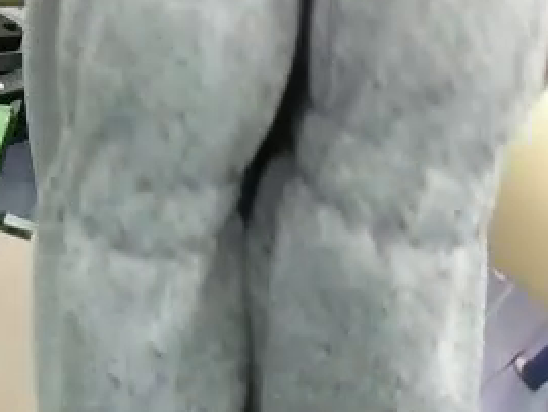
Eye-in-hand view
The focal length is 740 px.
1. Checking: how far is the point at column 532, row 325 from my camera right now?
406 centimetres
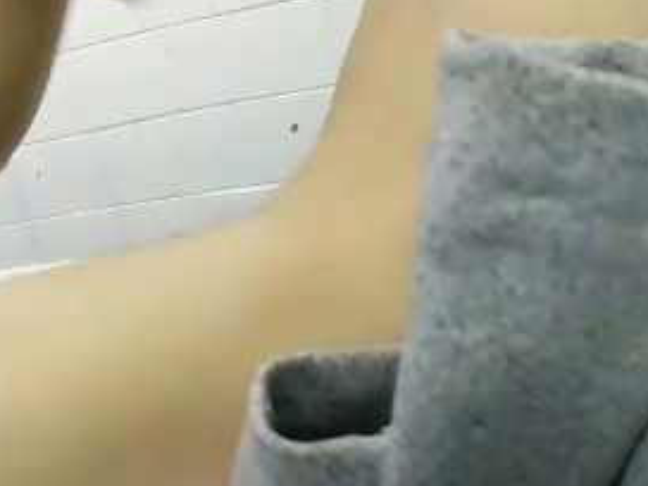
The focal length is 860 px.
2. Checking: how far is the point at column 289, row 13 from my camera right now?
171 centimetres
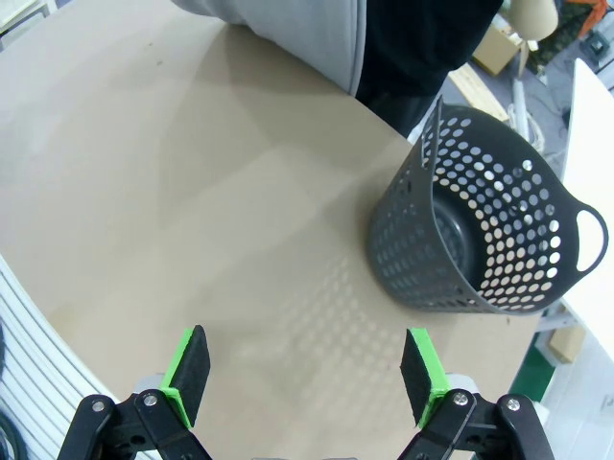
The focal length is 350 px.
3. Checking: how far is the point at column 71, row 70 from my camera right now?
47 centimetres
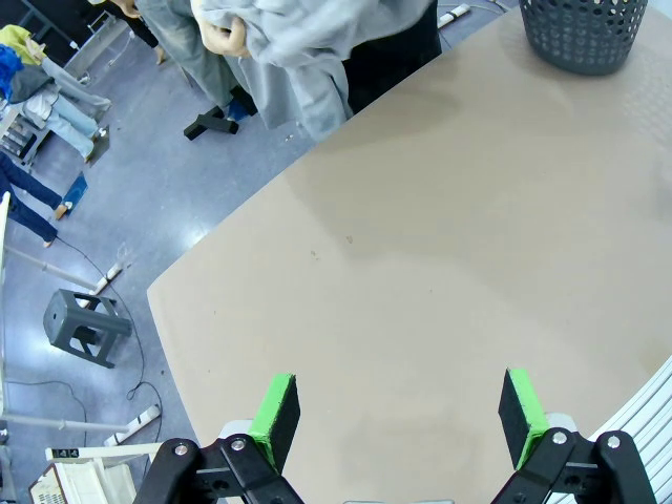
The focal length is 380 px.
4. Checking: how far is the point at column 176, row 431 from my camera right now?
154 centimetres
